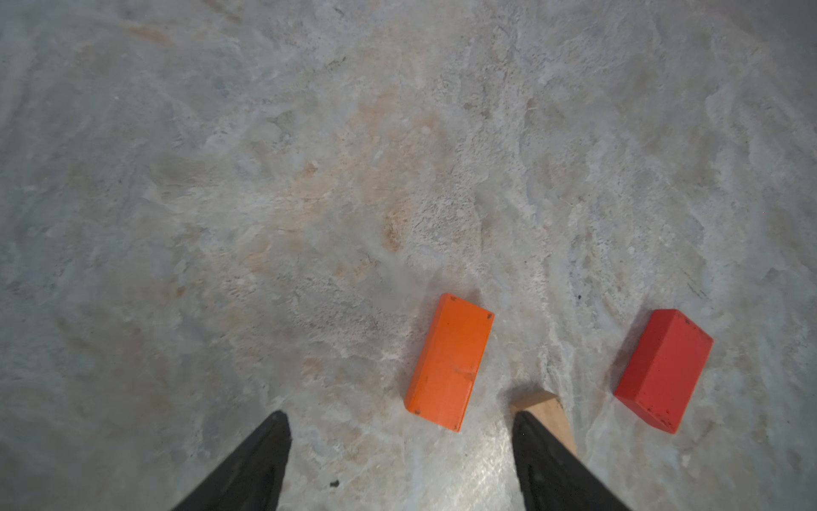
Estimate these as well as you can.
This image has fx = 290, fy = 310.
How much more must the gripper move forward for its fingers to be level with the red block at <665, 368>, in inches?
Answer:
The remaining forward travel before the fingers are even with the red block at <665, 368> is 2in.
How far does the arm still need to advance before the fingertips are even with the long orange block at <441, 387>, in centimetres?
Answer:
In the pointing direction, the distance still to close between the jaws and the long orange block at <441, 387> is 4cm.
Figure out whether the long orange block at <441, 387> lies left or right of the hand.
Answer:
With respect to the fingers, the long orange block at <441, 387> is located on the right.
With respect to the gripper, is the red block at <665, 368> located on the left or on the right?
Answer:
The lateral correction needed for the red block at <665, 368> is to the right.
